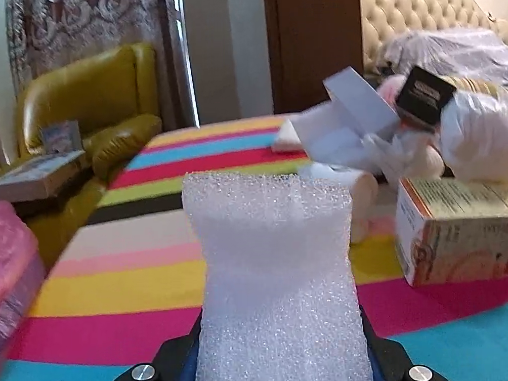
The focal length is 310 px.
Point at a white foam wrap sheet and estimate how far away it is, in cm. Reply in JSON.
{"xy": [276, 257], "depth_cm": 9.1}
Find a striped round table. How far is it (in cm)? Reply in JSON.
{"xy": [119, 308], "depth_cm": 18.4}
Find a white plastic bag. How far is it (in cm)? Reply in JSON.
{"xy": [484, 141], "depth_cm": 16.2}
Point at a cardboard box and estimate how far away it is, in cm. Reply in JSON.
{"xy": [469, 232], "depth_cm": 15.6}
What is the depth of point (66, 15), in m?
1.106
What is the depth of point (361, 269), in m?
0.199
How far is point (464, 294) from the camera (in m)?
0.170
